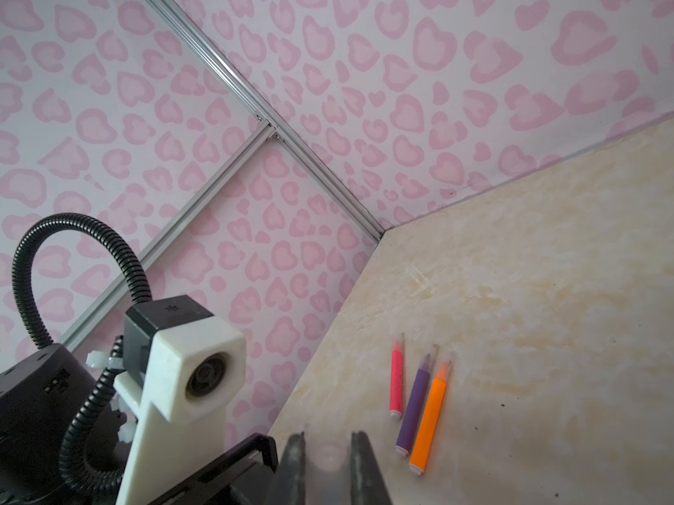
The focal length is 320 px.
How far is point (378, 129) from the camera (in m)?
0.672
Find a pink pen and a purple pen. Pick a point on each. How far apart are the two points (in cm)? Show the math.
Pink pen: pixel (399, 339), depth ~ 50.6 cm
Purple pen: pixel (420, 385), depth ~ 39.5 cm
Difference in the image plane ~ 3.0 cm
Depth difference = 50.6 - 39.5 = 11.1 cm
Total distance = sqrt(difference in the image plane**2 + depth difference**2) = sqrt(3.0**2 + 11.1**2) = 11.5 cm
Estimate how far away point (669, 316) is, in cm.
25.4
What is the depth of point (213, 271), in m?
0.725
